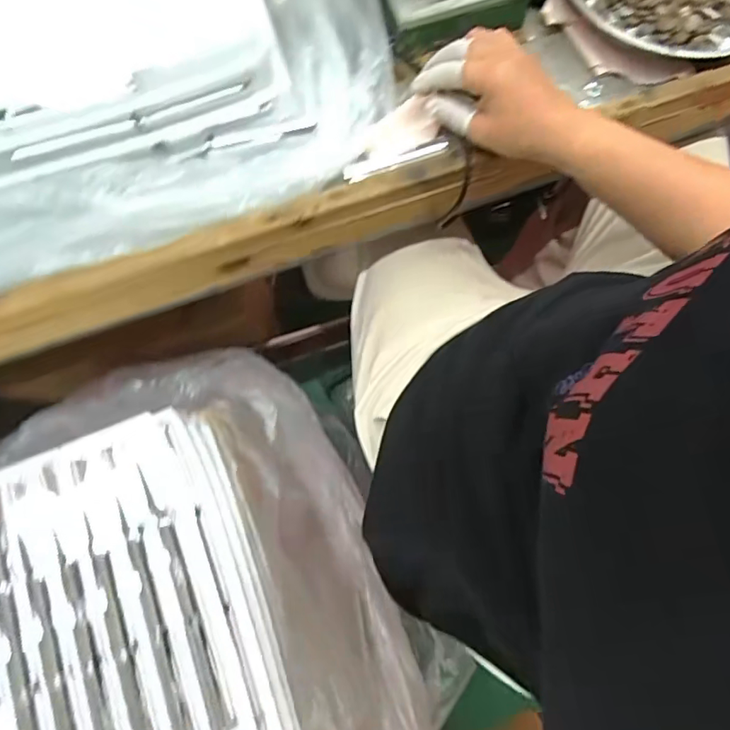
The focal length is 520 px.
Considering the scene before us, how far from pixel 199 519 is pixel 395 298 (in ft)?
0.94

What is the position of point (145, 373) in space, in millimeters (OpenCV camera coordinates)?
(-283, 5, 706)

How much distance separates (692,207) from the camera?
39.2 cm

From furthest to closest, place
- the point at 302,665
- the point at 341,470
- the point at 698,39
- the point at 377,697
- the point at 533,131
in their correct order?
the point at 341,470 > the point at 377,697 > the point at 302,665 > the point at 698,39 > the point at 533,131

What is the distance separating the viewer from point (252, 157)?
0.42 m

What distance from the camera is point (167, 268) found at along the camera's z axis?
43.6cm

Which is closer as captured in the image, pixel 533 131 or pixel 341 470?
pixel 533 131

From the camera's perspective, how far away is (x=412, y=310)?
0.50 metres

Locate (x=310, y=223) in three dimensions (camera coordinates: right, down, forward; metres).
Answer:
(-0.044, -0.121, 0.432)

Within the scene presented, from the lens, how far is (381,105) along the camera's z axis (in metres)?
0.45

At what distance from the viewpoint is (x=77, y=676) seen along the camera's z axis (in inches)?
19.80

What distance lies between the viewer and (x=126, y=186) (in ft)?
1.28

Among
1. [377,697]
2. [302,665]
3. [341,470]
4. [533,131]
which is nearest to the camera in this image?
[533,131]

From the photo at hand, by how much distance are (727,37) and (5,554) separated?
2.661 feet

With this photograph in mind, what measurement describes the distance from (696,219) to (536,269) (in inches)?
13.63

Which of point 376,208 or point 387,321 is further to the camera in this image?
point 387,321

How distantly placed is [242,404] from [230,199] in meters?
0.32

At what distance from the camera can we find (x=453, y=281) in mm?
524

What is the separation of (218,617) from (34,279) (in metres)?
0.33

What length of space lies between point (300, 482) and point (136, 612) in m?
0.23

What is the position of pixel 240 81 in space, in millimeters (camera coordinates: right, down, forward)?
(-97, -225, 399)

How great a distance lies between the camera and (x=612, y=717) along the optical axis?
0.696 feet

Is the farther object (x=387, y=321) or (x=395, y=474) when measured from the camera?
(x=387, y=321)
